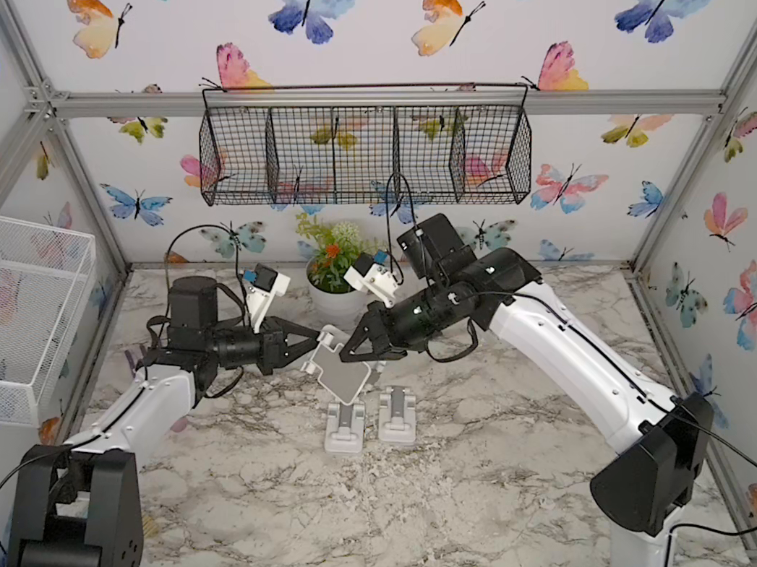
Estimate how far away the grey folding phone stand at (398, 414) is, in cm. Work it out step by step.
Opposite edges: (398, 385), (398, 444)
True size: about 10.9 cm
Size in pixels = 444 - 385 = 59 px
Focal length: about 540 px
Distance = focal length * true size / size in pixels = 540 * 10.9 / 59 = 99.8 cm
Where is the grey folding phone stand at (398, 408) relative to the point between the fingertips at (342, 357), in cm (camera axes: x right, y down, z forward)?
9.5, 10.9, 22.8
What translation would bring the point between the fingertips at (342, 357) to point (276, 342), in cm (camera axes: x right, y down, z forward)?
-9.0, -2.0, -0.3
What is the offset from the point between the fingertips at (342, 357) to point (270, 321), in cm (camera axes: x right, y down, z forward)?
-10.5, -5.0, 3.3
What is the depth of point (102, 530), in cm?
45.1
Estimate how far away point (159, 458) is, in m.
0.939
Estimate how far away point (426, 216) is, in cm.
118.6
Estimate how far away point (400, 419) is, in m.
0.962
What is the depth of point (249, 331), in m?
0.760
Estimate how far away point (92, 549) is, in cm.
45.0
